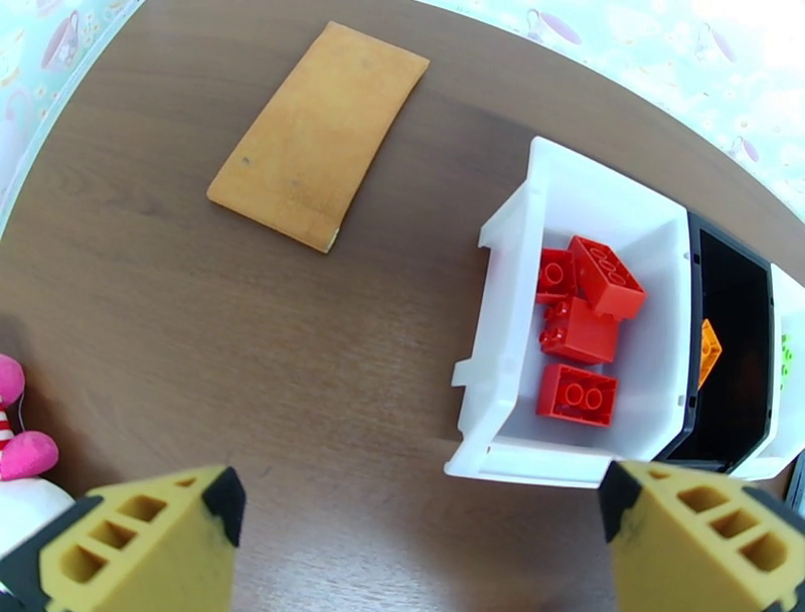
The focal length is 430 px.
- If the right side of the image is trimmed away right up to the gripper, is the flat orange card at 317,135 removed?
= no
- Should someone push the flat orange card at 317,135 leftward, as the camera sees it, to bring it within the gripper's reach?
= no
